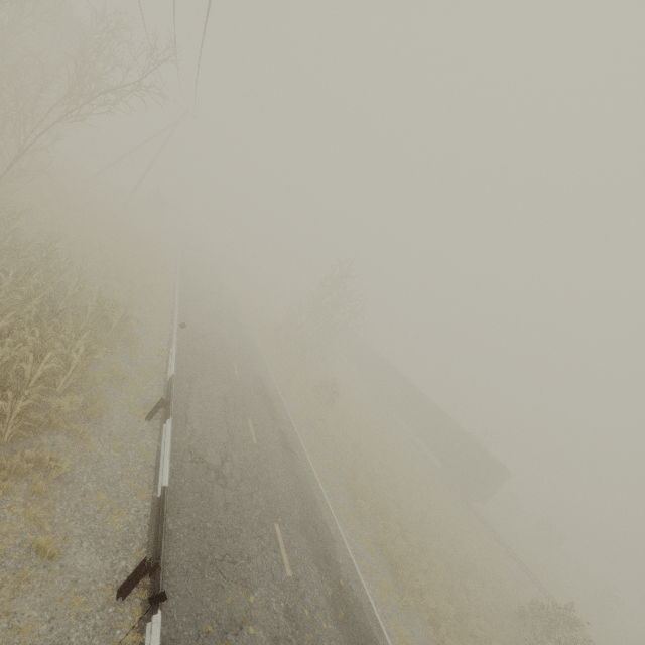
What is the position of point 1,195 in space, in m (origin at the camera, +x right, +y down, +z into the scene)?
(-16.03, -6.37, 16.11)

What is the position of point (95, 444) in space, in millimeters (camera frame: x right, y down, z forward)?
(-5698, 3070, 8086)

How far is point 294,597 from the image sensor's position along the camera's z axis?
816 centimetres

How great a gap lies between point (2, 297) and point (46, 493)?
19.4ft

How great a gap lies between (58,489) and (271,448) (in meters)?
7.84

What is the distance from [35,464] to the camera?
6691 millimetres

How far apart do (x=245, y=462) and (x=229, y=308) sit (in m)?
19.0

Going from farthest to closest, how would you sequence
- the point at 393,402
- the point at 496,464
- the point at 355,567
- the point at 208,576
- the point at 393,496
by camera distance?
1. the point at 393,402
2. the point at 496,464
3. the point at 393,496
4. the point at 355,567
5. the point at 208,576

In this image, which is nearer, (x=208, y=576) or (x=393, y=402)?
(x=208, y=576)

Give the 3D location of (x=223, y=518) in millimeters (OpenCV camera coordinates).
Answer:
(-2672, 5276, 8680)

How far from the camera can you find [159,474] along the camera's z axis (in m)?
7.90

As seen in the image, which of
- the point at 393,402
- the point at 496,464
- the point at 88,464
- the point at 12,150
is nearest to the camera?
the point at 88,464

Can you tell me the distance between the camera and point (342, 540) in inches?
466

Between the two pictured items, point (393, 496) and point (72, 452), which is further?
point (393, 496)

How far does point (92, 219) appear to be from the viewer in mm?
22156

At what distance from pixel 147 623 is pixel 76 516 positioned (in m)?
2.60

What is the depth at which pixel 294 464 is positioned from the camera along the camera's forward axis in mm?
13922

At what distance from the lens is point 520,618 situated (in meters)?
16.9

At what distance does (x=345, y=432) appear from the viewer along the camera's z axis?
2253cm

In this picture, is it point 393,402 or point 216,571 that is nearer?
point 216,571
